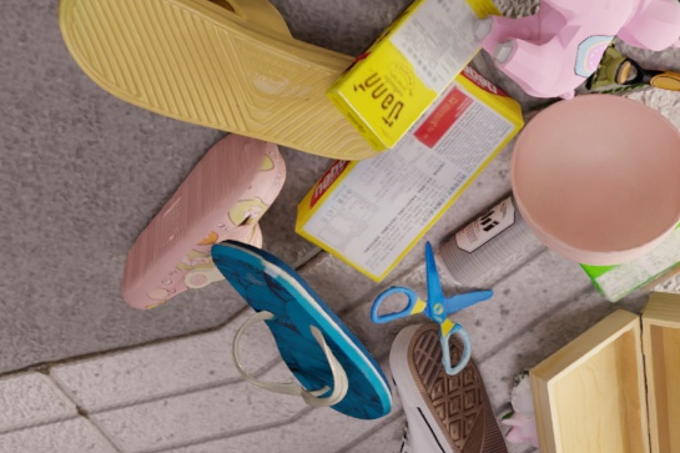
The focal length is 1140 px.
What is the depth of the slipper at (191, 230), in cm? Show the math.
Edges: (276, 145), (144, 310)
Physical size parallel to the image plane ≈ 17.7 cm
Size in the image = √((276 - 144)² + (310 - 145)²) = 211 px
Depth = focal length · physical size / size in the image = 1140 · 17.7 / 211 = 95.6 cm
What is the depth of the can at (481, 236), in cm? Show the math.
Edges: (445, 277), (525, 221)
Physical size parallel to the image plane ≈ 8.6 cm
Size in the image = √((525 - 445)² + (277 - 221)²) = 98 px
Depth = focal length · physical size / size in the image = 1140 · 8.6 / 98 = 100.0 cm
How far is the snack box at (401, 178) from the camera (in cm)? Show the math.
Edges: (486, 80), (330, 254)
Physical size parallel to the image plane ≈ 19.6 cm
Size in the image = √((486 - 330)² + (254 - 80)²) = 234 px
Depth = focal length · physical size / size in the image = 1140 · 19.6 / 234 = 95.5 cm
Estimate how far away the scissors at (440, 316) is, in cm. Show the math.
Edges: (380, 292), (468, 362)
Physical size parallel to the image plane ≈ 10.2 cm
Size in the image = √((468 - 380)² + (362 - 292)²) = 112 px
Depth = focal length · physical size / size in the image = 1140 · 10.2 / 112 = 103.8 cm
